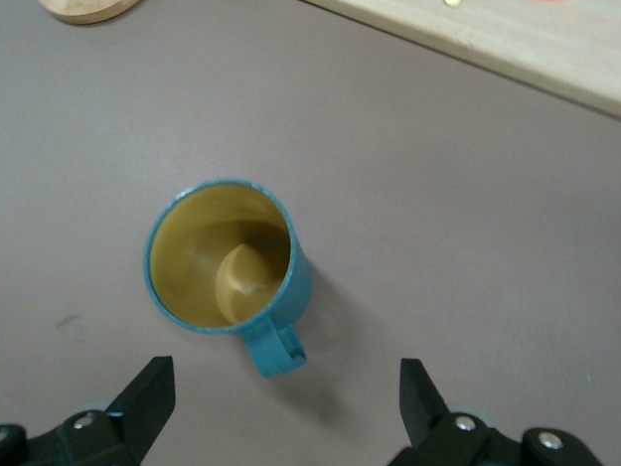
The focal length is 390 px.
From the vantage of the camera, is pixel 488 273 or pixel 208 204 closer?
pixel 208 204

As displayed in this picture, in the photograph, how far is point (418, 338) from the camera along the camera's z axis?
262 mm

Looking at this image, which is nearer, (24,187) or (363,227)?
(363,227)

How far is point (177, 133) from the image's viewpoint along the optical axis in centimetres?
34.4

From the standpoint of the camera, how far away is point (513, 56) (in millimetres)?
307

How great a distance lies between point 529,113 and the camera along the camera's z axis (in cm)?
30.5

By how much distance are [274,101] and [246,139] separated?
0.143 ft

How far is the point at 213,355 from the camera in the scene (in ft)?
0.906

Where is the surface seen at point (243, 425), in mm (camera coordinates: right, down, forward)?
(-45, 130, 258)

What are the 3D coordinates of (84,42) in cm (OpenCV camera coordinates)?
(-23.4, -19.8, 39.7)

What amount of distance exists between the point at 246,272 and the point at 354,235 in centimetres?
8.6

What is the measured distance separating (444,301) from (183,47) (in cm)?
33.6

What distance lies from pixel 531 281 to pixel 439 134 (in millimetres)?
131

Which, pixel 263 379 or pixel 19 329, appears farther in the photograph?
pixel 19 329

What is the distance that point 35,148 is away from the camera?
0.360 meters

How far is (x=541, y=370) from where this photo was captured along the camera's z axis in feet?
0.806

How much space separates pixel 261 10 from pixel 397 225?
25.8 cm

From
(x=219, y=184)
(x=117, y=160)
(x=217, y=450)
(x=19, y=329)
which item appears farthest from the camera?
(x=117, y=160)

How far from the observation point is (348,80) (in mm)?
338

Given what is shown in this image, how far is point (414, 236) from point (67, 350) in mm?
277

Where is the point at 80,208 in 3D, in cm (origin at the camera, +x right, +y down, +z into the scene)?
(-19.9, -2.2, 33.2)

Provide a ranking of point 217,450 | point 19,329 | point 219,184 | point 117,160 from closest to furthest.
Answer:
point 219,184 → point 217,450 → point 19,329 → point 117,160

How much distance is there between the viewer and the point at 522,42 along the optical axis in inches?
12.20
